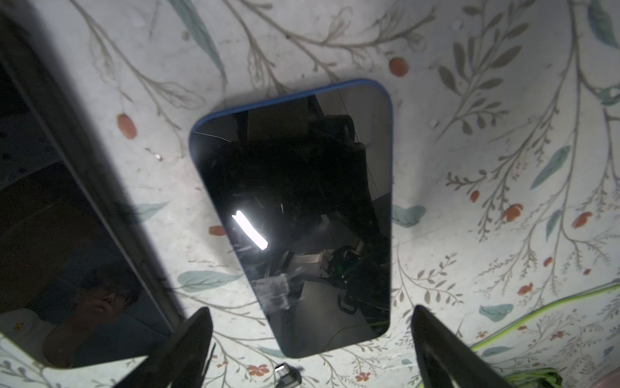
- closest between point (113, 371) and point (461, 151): point (461, 151)
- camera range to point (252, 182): 89 mm
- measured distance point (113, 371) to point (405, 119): 211 mm
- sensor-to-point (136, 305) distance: 104 mm
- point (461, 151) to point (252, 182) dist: 94 mm
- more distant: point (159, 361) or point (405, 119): point (405, 119)
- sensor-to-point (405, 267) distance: 127 mm
